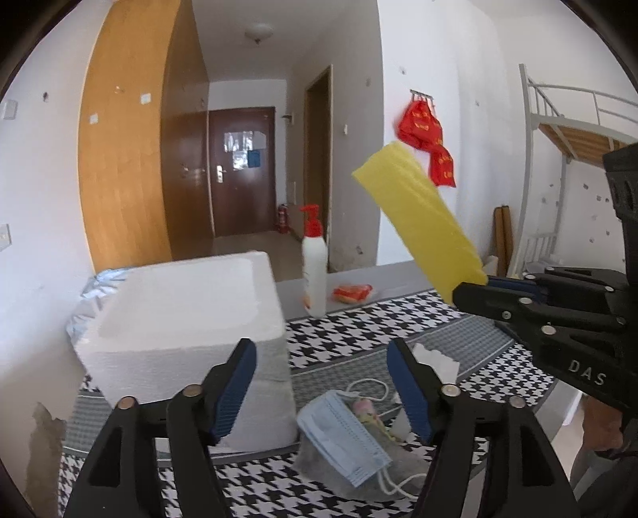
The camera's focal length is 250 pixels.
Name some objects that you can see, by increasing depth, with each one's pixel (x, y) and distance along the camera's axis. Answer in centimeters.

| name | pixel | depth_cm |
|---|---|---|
| white foam box | [256, 338] | 15.0 |
| blue face mask | [333, 429] | 18.1 |
| white tissue | [446, 369] | 30.5 |
| white pump bottle | [314, 247] | 40.1 |
| red snack packet | [347, 294] | 49.2 |
| red bag | [418, 128] | 116.1 |
| brown door | [318, 133] | 244.7 |
| brown door | [242, 163] | 330.4 |
| red fire extinguisher | [283, 227] | 372.2 |

